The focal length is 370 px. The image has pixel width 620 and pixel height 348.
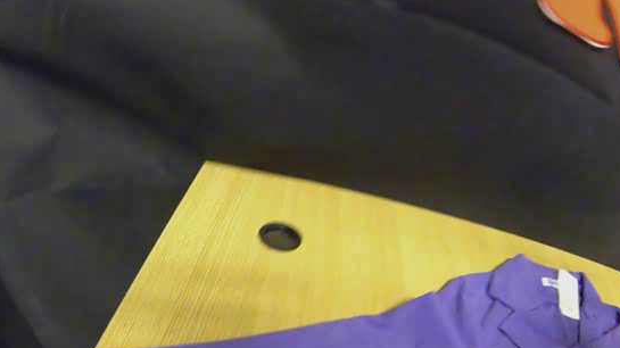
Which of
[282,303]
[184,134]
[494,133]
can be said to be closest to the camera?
[282,303]

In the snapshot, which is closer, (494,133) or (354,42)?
(354,42)

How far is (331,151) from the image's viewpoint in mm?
555

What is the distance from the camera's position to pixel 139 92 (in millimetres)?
497

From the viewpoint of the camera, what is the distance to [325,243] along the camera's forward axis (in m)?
0.466

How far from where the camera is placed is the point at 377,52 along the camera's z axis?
433 millimetres

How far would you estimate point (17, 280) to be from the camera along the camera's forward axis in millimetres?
493

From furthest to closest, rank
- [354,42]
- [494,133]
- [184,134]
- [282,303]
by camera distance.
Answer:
[184,134], [494,133], [354,42], [282,303]

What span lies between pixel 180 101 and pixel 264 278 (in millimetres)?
315

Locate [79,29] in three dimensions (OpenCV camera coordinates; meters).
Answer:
(-0.293, -0.258, 0.407)

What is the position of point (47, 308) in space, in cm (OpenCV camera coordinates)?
(-51.4, 29.0, 53.3)

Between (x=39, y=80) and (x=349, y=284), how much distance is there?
22.67 inches

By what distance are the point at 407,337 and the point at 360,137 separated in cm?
30.8

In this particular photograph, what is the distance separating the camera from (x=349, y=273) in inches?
16.78

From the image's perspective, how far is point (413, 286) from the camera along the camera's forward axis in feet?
1.414

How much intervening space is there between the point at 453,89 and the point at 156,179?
51.1cm

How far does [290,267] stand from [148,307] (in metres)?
0.173

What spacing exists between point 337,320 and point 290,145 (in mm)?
300

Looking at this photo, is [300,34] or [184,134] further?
[184,134]

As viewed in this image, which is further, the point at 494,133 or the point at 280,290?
the point at 494,133

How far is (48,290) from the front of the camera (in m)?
0.534

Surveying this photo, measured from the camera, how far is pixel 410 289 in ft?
1.391

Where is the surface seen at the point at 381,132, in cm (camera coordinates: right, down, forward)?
(10.4, -6.9, 51.6)
